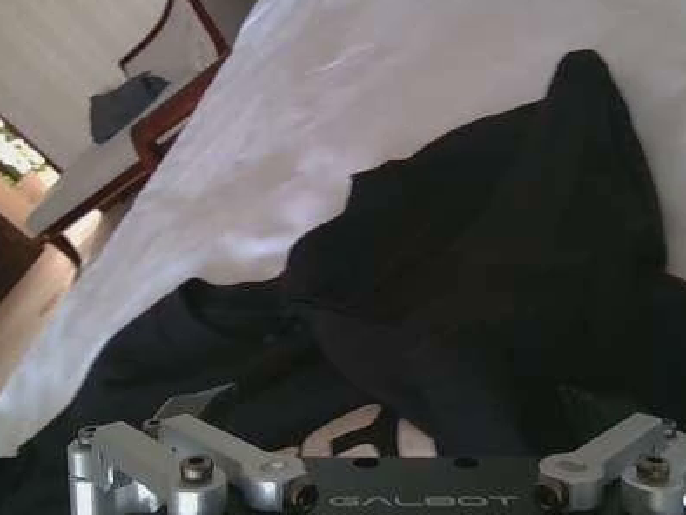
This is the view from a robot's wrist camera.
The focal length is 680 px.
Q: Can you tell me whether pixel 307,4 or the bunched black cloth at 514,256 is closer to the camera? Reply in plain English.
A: That's the bunched black cloth at 514,256.
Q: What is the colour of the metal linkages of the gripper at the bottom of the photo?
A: The metal linkages of the gripper are silver.
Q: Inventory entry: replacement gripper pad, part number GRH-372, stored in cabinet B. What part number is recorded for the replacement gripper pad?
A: The recorded part number is GRH-372.
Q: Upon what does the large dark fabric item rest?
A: The dark fabric item rests on a whitish, sheet-like surface.
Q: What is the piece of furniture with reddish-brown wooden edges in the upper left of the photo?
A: A wooden-framed chair
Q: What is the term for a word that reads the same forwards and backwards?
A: Such a word is called a palindrome.
